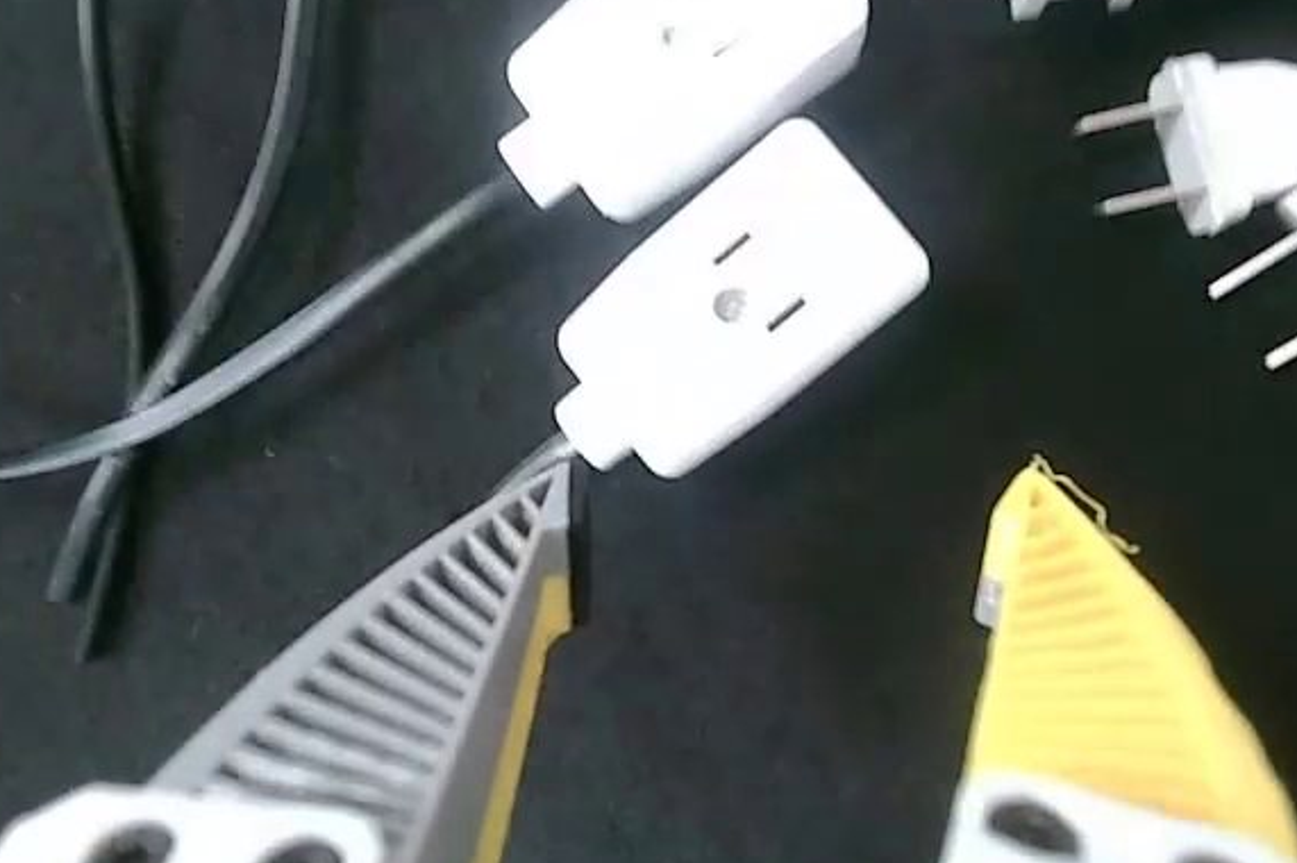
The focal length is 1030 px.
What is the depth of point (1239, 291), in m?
0.16
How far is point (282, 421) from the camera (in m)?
0.18
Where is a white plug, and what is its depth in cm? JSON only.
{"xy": [1250, 130], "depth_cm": 15.0}
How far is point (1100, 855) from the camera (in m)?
0.07
